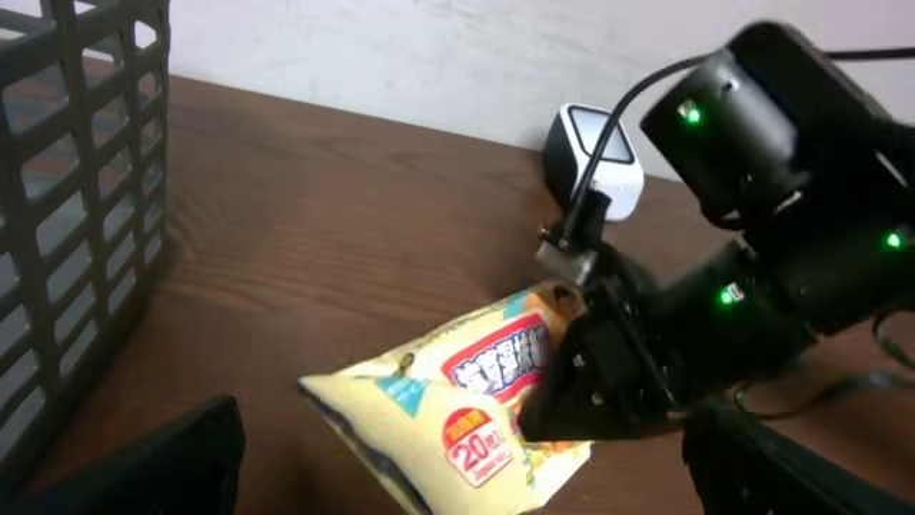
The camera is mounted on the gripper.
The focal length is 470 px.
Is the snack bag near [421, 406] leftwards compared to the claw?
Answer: yes
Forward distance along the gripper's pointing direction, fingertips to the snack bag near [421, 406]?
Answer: Something like 4.4 inches.
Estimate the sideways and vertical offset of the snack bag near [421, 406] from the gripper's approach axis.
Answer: It's 0.8 inches to the left and 4.1 inches down in the gripper's frame.
